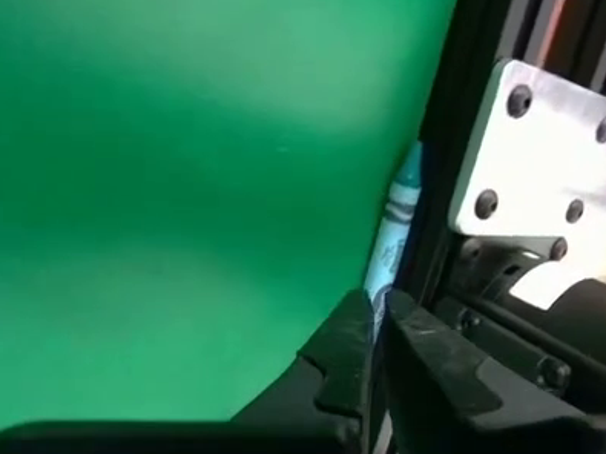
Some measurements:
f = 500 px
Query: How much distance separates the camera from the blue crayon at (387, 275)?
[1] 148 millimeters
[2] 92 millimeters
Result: [1] 148 millimeters
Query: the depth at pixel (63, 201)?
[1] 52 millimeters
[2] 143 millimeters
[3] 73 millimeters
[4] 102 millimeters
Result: [4] 102 millimeters
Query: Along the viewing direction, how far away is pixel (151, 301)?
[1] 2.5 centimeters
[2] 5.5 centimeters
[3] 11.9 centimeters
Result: [3] 11.9 centimeters
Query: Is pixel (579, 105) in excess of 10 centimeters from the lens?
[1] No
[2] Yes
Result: [2] Yes
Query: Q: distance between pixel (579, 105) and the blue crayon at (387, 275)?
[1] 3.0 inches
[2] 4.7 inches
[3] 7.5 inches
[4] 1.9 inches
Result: [1] 3.0 inches
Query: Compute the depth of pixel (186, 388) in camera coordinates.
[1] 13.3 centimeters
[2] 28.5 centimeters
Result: [1] 13.3 centimeters
